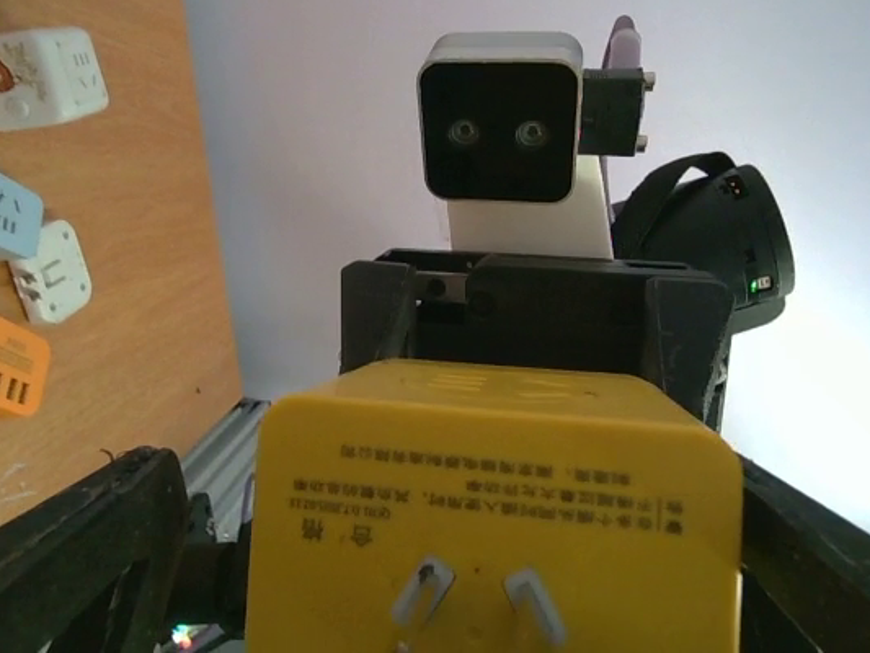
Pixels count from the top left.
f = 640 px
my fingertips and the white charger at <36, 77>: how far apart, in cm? approx 40.6 cm
